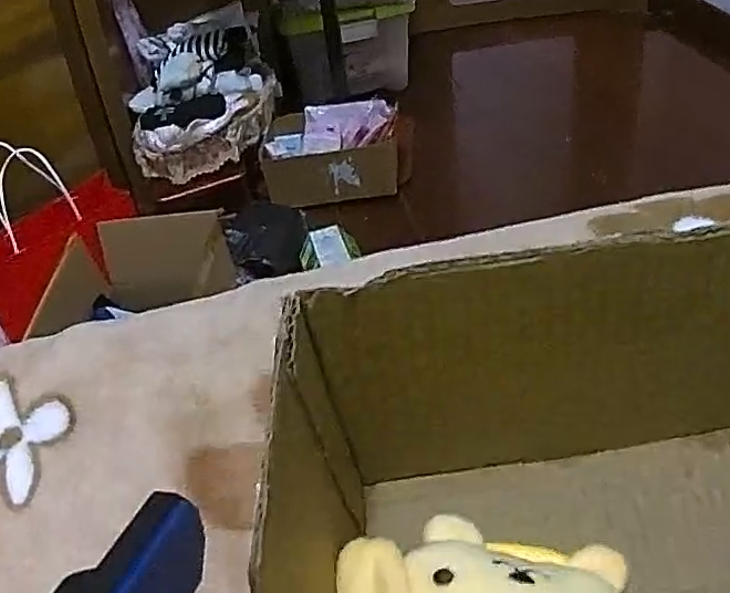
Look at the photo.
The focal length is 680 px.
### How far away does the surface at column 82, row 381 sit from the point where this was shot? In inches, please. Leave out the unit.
13.9

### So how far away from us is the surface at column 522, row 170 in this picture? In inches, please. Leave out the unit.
50.8

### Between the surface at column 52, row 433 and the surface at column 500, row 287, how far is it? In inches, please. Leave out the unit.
9.9

